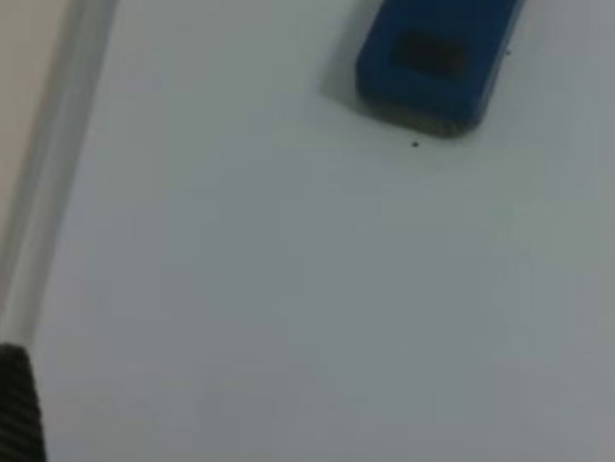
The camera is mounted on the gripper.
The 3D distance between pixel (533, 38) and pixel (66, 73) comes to 0.205 metres.
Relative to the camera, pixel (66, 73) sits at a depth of 0.456 metres.
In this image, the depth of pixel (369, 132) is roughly 0.431 metres.
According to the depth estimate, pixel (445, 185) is 0.418 metres from the camera.
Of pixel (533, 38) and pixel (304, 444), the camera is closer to pixel (304, 444).
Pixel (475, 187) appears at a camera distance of 0.416 metres.
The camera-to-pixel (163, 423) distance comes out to 0.387 metres.
